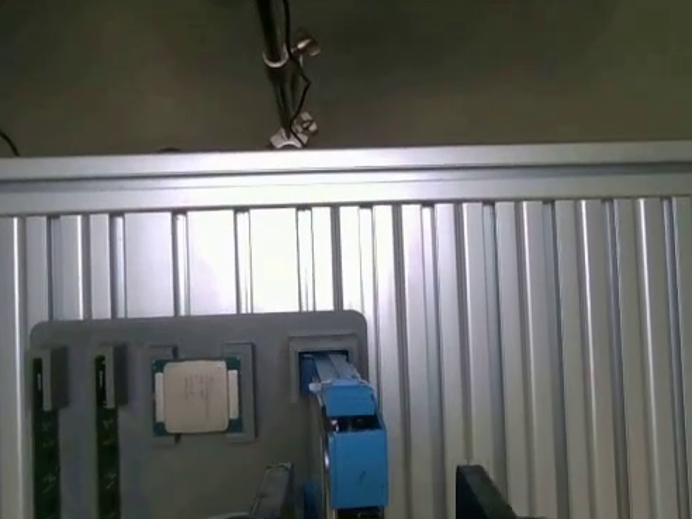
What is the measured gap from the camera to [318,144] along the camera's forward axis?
1173mm

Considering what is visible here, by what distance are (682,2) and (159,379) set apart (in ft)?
4.75

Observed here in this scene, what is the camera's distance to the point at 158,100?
1.17 m

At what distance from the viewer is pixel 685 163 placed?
37.5 cm

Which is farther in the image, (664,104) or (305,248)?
(664,104)

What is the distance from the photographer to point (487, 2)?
4.028 feet

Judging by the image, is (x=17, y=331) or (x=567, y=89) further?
(x=567, y=89)

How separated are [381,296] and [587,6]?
1.19 m

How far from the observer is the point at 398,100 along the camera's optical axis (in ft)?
3.90

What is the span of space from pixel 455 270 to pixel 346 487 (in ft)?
0.65

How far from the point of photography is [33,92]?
1156mm

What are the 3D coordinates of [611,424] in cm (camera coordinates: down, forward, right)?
(10.6, 35.7, 17.0)

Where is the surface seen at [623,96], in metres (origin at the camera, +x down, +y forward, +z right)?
(-0.361, 1.237, 0.615)

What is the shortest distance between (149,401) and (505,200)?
257 mm

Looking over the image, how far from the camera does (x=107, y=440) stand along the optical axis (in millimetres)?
310

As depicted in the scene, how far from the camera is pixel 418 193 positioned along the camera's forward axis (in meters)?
0.36

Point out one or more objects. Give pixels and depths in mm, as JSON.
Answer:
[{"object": "disk", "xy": [352, 440], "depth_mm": 188}, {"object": "holder", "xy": [92, 342], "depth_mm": 327}, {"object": "chip", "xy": [197, 395], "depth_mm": 317}]

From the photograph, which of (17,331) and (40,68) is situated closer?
(17,331)
